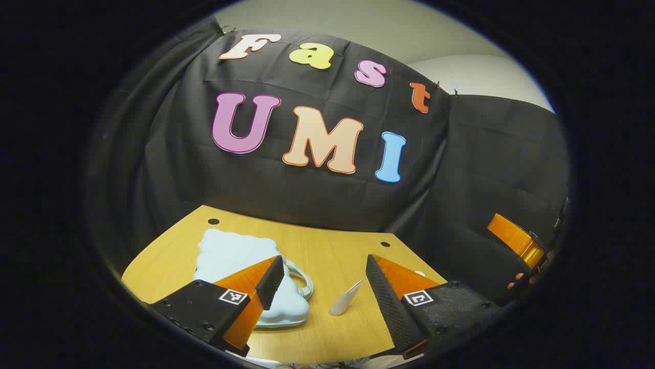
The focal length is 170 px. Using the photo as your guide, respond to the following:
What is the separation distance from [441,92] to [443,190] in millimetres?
818

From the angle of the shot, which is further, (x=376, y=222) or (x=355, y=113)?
(x=376, y=222)

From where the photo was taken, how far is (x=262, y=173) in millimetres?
675

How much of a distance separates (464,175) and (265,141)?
1.063 meters

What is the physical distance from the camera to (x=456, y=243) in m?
0.623

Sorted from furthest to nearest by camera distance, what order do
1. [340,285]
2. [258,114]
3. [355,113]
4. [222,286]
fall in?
1. [355,113]
2. [258,114]
3. [340,285]
4. [222,286]

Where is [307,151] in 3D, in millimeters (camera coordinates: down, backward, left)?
(-179, -687, 89)

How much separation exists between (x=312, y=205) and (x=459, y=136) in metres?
1.042

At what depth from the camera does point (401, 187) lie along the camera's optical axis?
0.839 m

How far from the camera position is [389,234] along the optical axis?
0.876 metres

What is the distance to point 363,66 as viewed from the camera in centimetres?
62.0

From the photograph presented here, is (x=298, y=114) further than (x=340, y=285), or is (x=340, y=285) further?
(x=298, y=114)

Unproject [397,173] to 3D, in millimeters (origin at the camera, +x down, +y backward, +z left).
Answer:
(-88, -815, -370)

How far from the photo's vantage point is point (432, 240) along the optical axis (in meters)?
0.754

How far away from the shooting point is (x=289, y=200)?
0.746m

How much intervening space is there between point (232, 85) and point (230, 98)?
0.279ft

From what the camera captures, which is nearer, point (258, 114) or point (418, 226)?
point (258, 114)

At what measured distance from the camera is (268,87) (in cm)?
55.6

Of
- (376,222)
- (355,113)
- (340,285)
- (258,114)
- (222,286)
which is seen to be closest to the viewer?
(222,286)

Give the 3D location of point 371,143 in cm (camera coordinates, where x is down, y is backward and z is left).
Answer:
(-24.6, -74.7, -21.3)

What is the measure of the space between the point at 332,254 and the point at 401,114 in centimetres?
85.4

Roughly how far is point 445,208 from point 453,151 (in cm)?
40.3

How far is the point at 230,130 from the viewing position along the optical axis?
57.3 cm
